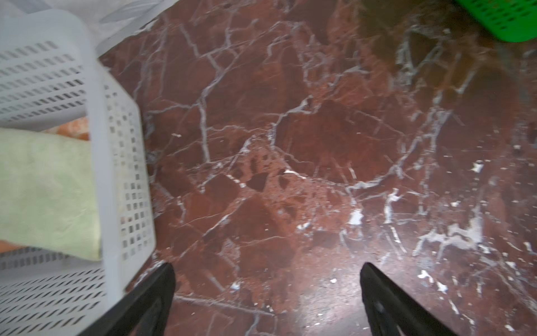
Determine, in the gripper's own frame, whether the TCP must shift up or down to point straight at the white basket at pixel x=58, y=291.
down
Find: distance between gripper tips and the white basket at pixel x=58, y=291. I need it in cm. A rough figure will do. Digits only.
27
